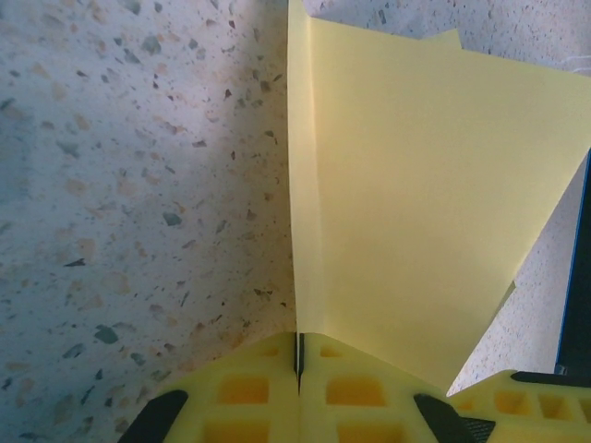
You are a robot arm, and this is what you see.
The distance of the surface at (109, 296) from the paper plane seen at (416, 213) is about 3.7 inches.
The surface at (492, 334) is at a depth of 10.3 inches.
The distance between the lens and the surface at (109, 296) is 2.8 inches.
The surface at (52, 281) and the surface at (503, 29) sit about 9.5 inches from each other.
The paper plane seen at (416, 213) is at a depth of 4.8 inches.
The distance from the camera to the surface at (78, 352) comes out to 2.7 inches.
distance from the surface at (110, 34) to the surface at (492, 334) is roughly 11.5 inches
